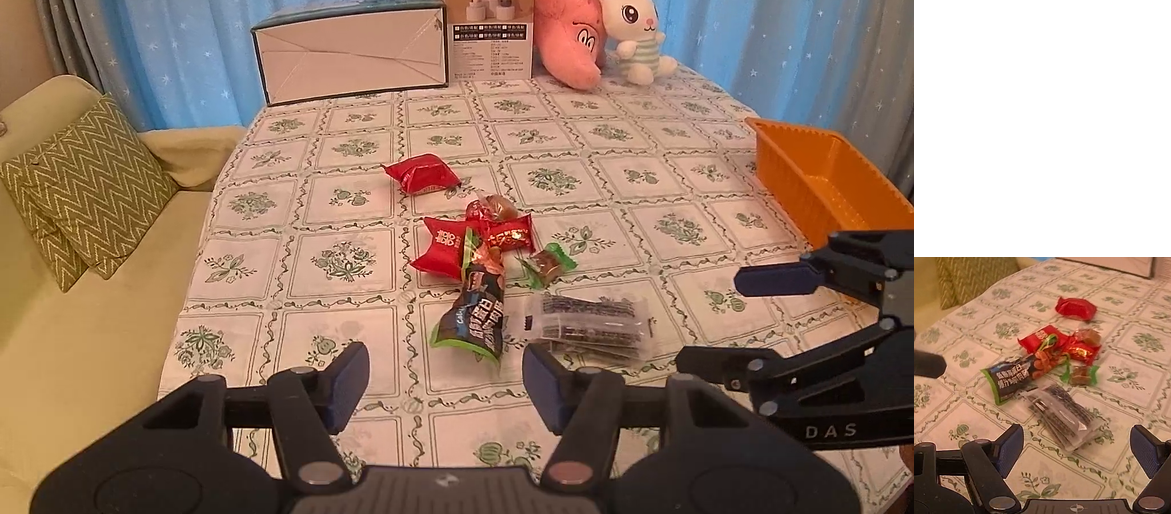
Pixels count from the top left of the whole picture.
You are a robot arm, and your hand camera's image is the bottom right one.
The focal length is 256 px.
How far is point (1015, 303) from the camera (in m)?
0.46
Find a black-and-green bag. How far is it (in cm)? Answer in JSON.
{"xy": [1012, 376], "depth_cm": 28.4}
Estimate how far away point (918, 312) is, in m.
1.12
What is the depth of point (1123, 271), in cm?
59.4
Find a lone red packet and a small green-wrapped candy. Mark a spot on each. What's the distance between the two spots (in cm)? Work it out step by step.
Lone red packet: pixel (1076, 307), depth ≈ 40.6 cm
Small green-wrapped candy: pixel (1081, 375), depth ≈ 29.8 cm
Offset across the image ≈ 10.6 cm
Depth offset = 40.6 - 29.8 = 10.8 cm
Straight-line distance = √(offset across the image² + depth offset²) = √(10.6² + 10.8²) = 15.1 cm
